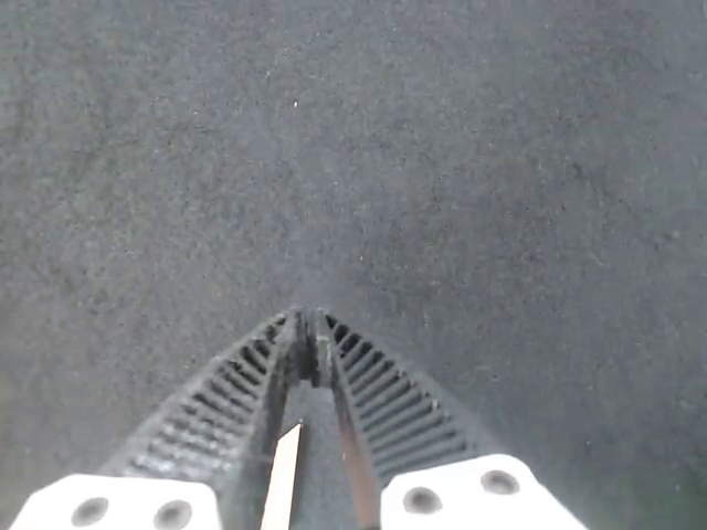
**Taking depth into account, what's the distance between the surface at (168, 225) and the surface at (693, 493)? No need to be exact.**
19 cm

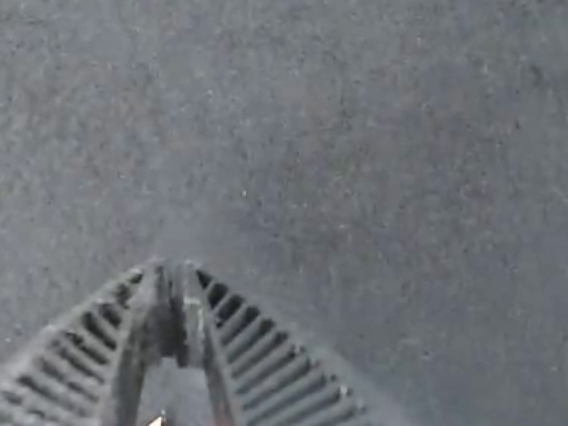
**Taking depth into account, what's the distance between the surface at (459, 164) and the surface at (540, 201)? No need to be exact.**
2 cm

